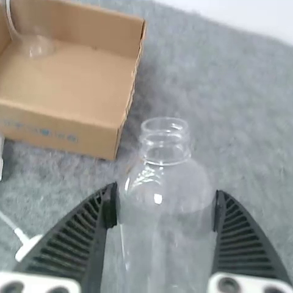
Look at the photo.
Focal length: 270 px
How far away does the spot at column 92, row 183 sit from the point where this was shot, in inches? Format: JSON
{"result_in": 10.0}
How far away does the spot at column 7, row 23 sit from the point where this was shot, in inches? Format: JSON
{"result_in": 13.4}
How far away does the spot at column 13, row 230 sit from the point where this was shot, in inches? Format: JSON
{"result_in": 8.7}
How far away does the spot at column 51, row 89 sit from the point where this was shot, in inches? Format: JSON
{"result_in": 12.6}
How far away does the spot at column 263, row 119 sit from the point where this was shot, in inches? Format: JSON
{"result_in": 13.5}
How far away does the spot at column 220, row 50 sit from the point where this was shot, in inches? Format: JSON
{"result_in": 16.7}
